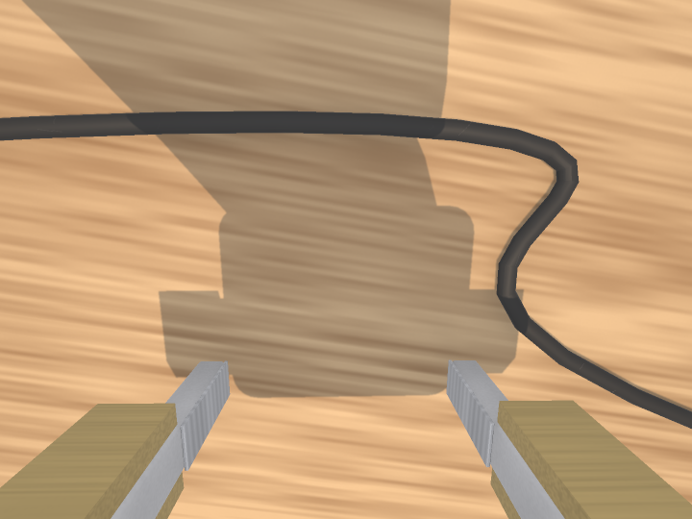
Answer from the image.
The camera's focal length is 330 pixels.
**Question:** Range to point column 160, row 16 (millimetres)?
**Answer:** That's 103 millimetres.

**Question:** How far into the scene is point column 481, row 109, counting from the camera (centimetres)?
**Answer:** Looks like 11.1 centimetres.

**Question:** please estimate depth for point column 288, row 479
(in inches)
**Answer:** Point column 288, row 479 sits about 5.5 inches away.

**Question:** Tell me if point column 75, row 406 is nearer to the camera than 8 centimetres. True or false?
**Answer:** False

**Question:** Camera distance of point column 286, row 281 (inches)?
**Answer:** About 4.8 inches from the camera.

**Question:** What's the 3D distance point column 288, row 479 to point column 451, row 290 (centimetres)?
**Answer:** 10.5 centimetres or so.

